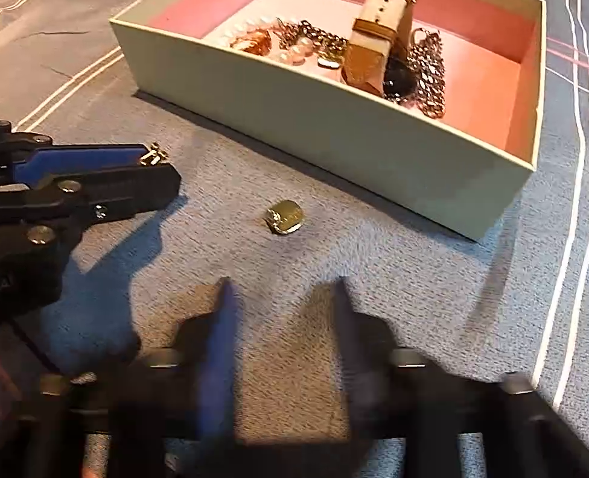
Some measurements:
Check: the tan-strap watch near <373, 44> nearer than 9.6 cm to camera?

Nope

Of the two, the surface at <226, 19> and the small gold pendant near <283, 217>, which one is farther back?

Probably the surface at <226, 19>.

What's the camera's distance to the surface at <489, 380>?

It's 11.2 cm away.

distance camera the surface at <115, 182>

Its depth is about 10.8 cm.

The surface at <46, 403> is how far from the camera?

Depth: 6.0 cm.

Give an estimate of the distance between the small gold pendant near <283, 217> and the tan-strap watch near <373, 44>.

Around 7.7 cm, point to point.

Depth of the surface at <506, 240> from the viewer?

Somewhere near 13.6 cm.

